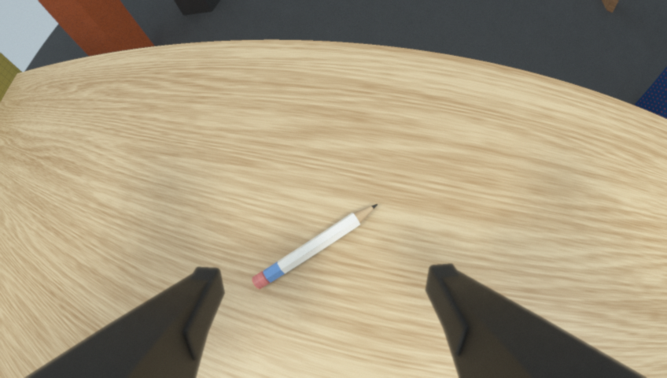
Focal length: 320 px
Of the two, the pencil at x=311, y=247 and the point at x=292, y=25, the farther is the point at x=292, y=25.
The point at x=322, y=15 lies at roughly 1.56 meters from the camera.
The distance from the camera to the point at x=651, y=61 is 1.15 meters.
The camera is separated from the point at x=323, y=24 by 1.53 meters.
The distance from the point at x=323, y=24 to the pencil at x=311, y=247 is 1.62 meters.
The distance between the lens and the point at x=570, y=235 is 0.18 meters.
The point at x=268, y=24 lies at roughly 1.60 meters from the camera.
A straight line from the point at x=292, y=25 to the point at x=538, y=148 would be 1.66 meters long.
